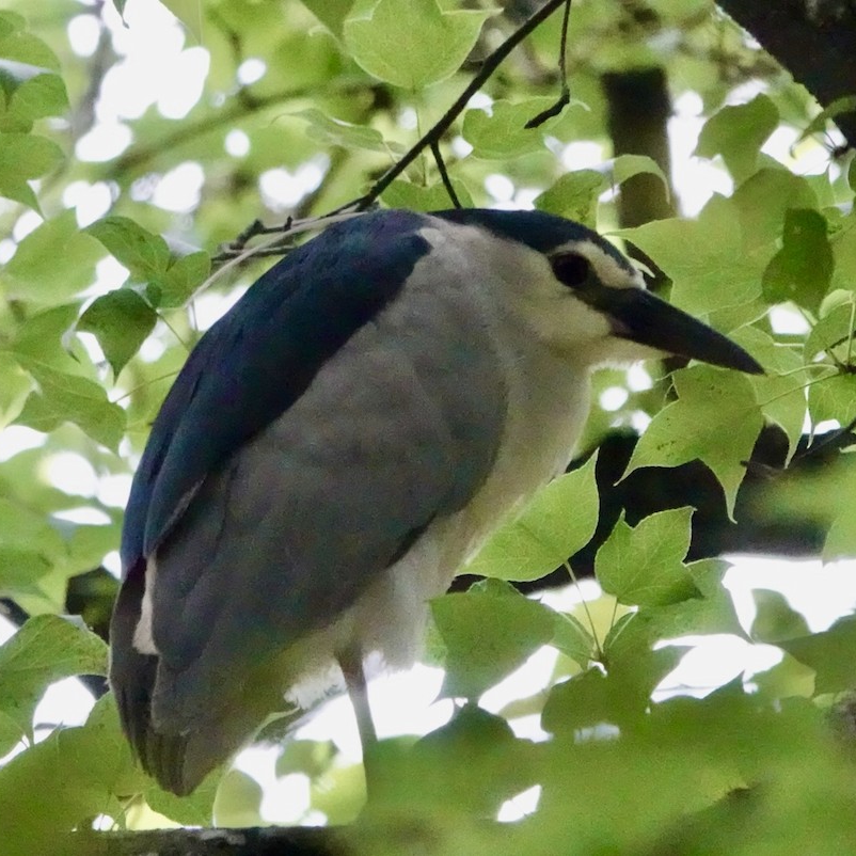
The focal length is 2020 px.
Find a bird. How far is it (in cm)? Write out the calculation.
Pixel: (355, 459)
Endpoints: (120, 715), (586, 228)
Span in pixels = sqrt((586 - 120)**2 + (715 - 228)**2) = 674 px
Physical span ~ 29.0 cm
Depth = focal length * physical span / span in pixels = 2020 * 29.0 / 674 = 86.9 cm
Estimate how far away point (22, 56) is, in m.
0.910
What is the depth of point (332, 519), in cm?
84.1
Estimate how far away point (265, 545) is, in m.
0.837
